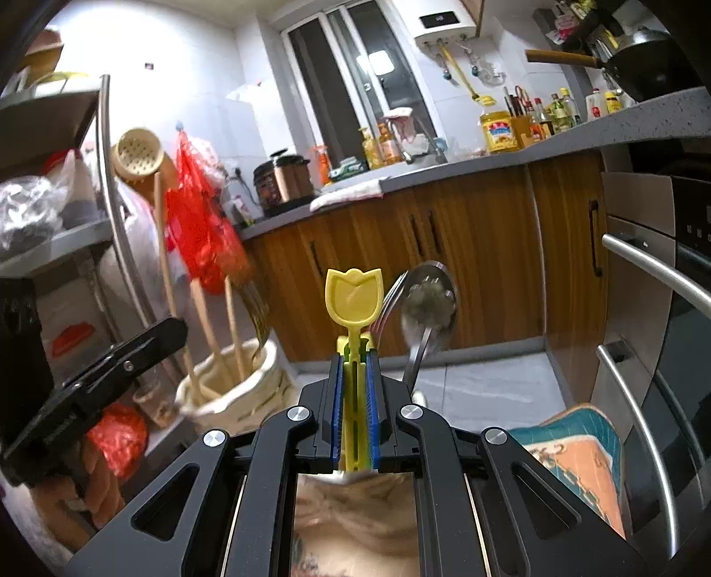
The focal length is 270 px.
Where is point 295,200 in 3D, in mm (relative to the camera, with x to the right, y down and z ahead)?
(-270, -413, 1143)

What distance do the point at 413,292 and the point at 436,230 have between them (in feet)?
2.68

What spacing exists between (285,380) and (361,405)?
0.260 ft

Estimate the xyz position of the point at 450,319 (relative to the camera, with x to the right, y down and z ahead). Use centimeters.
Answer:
(4.8, 1.3, 13.5)

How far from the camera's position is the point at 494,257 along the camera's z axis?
2.826ft

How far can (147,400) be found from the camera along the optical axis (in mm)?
404

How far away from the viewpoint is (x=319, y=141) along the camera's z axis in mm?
1558

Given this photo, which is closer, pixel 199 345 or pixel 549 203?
pixel 549 203

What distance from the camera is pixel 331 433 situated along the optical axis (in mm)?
72

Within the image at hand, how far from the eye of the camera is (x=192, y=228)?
784 mm

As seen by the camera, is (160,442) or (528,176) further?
(528,176)

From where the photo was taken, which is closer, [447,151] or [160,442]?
[160,442]

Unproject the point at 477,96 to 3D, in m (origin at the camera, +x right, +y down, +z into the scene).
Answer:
(0.625, -1.016, 1.040)

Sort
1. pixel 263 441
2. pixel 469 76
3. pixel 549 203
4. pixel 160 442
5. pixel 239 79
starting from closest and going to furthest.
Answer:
pixel 263 441 < pixel 160 442 < pixel 549 203 < pixel 469 76 < pixel 239 79

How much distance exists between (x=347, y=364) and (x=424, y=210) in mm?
859

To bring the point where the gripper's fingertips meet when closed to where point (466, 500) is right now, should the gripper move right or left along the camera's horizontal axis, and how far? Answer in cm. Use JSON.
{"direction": "right", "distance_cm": 2.3}

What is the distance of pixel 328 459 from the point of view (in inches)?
2.49

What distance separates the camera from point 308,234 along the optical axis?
3.426 feet

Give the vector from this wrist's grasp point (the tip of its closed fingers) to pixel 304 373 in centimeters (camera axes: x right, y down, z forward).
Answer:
(-27.1, 38.0, 124.1)

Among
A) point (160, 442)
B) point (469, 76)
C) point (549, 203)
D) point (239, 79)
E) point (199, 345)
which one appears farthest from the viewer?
point (239, 79)

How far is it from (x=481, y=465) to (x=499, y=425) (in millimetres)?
877

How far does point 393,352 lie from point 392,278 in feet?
1.08

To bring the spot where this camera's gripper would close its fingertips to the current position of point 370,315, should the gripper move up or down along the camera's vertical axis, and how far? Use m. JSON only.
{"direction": "up", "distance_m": 0.027}

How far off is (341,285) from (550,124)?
1.19 meters

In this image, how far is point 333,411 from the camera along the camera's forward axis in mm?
80

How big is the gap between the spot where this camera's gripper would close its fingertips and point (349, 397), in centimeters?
2.4

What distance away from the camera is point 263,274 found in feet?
3.92
